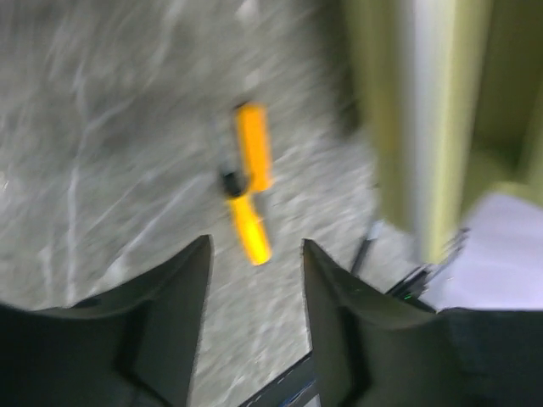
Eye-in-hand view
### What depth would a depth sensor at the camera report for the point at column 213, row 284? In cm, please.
28.6

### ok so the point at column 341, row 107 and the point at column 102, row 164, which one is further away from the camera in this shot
point at column 341, row 107

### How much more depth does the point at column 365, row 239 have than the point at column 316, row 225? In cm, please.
8.5

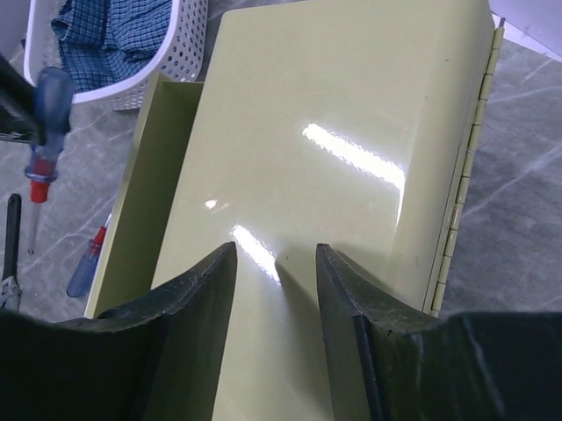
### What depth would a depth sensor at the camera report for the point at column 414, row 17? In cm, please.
14.8

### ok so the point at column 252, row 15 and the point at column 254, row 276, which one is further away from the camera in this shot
point at column 252, row 15

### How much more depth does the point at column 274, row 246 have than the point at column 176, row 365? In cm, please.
9.0

